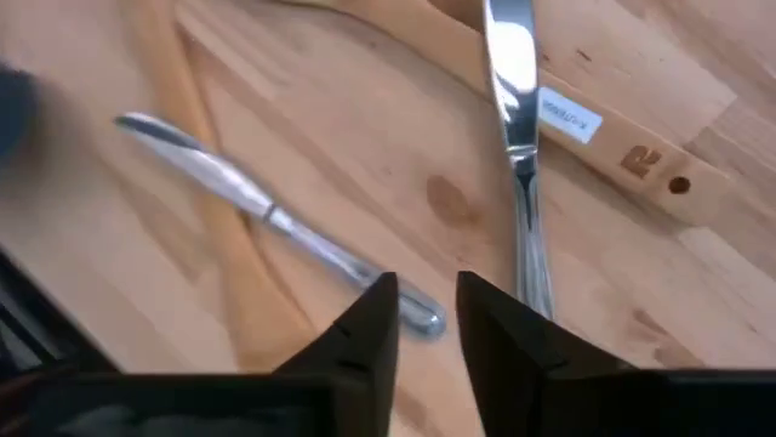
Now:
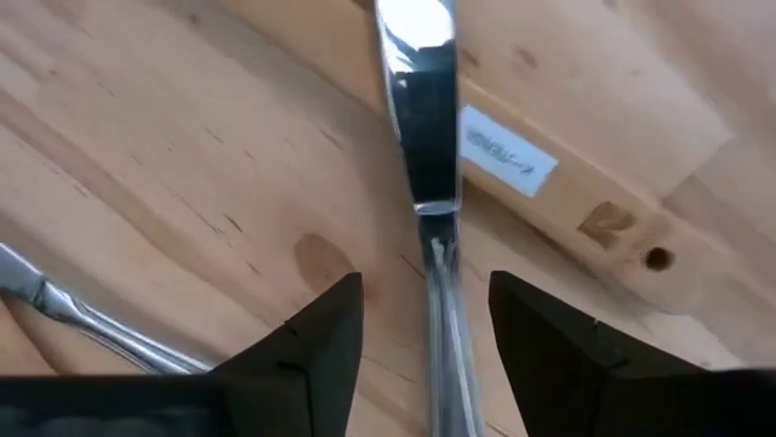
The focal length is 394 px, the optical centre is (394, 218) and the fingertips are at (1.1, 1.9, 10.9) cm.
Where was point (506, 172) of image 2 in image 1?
[568, 128]
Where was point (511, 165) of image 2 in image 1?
[571, 123]
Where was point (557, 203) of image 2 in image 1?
[604, 147]
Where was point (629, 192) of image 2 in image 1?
[656, 137]
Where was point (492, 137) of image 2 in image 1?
[559, 105]
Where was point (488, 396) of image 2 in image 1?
[557, 284]
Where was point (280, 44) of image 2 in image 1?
[424, 57]
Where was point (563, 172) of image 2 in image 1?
[607, 126]
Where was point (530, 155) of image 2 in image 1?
[584, 116]
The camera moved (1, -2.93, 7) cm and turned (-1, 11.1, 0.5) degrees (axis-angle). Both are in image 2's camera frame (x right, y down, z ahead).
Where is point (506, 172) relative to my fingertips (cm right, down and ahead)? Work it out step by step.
Same point in image 1: (568, 128)
Lens distortion: small
With the camera's turn undone = (568, 128) rotated by (1, -11.1, -0.5) degrees = (483, 125)
Shift in y = 125 - 172 = -47 px
Pixels from centre = 125 - 218 = -93 px
Depth = (focal length * move down - pixels from centre * move ahead) / shift = (394 * (-2.93) - (-93) * 7) / (-47) = (-1154.42 - (-651)) / (-47) = -503.42 / (-47) = 10.7 cm
Right of the camera = (x - centre x) * depth / focal length = (506 - 394) * 10.7 / 394 = 3.0 cm
Down from the camera = (y - centre y) * depth / focal length = (172 - 218) * 10.7 / 394 = -1.2 cm
From the fingertips = (right, down, depth) - fingertips = (3.0, -1.2, 10.7) - (1.1, 1.9, 10.9) = (1.9, -3.1, -0.2) cm
Between the fingers? no
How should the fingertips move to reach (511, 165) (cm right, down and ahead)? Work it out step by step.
Same point in image 1: (571, 123)
Lens distortion: small
With the camera's turn undone = (571, 123) rotated by (1, -11.1, -0.5) degrees = (485, 121)
Shift in y = 121 - 165 = -44 px
Pixels from centre = 121 - 218 = -97 px
Depth = (focal length * move down - pixels from centre * move ahead) / shift = (394 * (-2.93) - (-97) * 7) / (-44) = (-1154.42 - (-679)) / (-44) = -475.42 / (-44) = 10.8 cm
Right of the camera = (x - centre x) * depth / focal length = (511 - 394) * 10.8 / 394 = 3.2 cm
Down from the camera = (y - centre y) * depth / focal length = (165 - 218) * 10.8 / 394 = -1.5 cm
From the fingertips = (right, down, depth) - fingertips = (3.2, -1.5, 10.8) - (1.1, 1.9, 10.9) = (2.1, -3.4, -0.1) cm
Between the fingers? no
